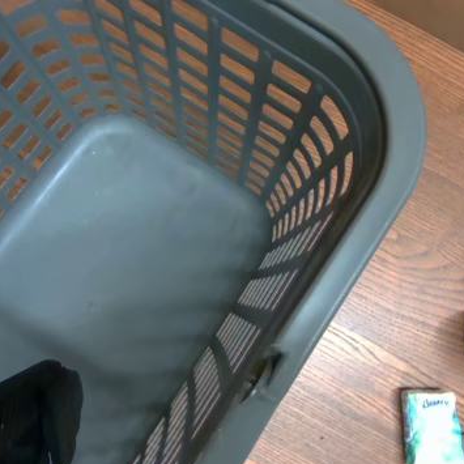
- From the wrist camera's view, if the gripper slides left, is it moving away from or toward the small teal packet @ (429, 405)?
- away from
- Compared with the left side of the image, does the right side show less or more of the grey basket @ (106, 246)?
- less
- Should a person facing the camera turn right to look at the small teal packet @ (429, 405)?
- no
